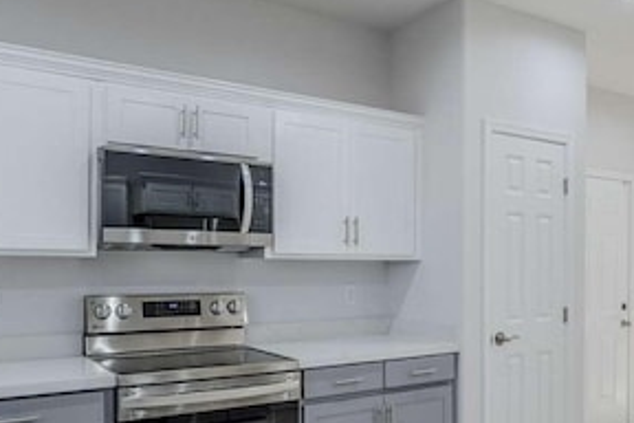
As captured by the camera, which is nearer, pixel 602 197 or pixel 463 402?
pixel 463 402

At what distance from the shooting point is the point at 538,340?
12.3ft

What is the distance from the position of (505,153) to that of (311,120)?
1133mm

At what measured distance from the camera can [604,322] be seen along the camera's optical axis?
5144 millimetres

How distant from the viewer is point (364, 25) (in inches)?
161

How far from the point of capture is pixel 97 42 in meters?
3.26

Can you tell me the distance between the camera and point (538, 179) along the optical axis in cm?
382

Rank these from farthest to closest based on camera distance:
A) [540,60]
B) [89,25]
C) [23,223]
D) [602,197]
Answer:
[602,197]
[540,60]
[89,25]
[23,223]

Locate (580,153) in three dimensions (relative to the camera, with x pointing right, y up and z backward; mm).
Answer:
(1660, 358, -4017)

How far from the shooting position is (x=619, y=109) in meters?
5.44

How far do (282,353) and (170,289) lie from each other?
0.66m

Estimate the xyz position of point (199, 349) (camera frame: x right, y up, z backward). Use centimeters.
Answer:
(-58, -70, -325)

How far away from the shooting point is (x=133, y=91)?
9.84 feet

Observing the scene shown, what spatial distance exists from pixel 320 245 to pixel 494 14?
65.1 inches

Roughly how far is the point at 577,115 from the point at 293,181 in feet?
6.29

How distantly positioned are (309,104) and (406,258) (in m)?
1.03

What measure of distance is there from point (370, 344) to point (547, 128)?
169 cm

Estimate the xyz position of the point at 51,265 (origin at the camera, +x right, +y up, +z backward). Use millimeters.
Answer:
(-1204, -257, -3032)

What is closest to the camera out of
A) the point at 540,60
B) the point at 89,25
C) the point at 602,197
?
the point at 89,25

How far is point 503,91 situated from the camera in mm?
3711

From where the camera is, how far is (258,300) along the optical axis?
3533mm

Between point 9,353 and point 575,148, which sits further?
point 575,148

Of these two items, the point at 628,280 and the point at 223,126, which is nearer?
the point at 223,126
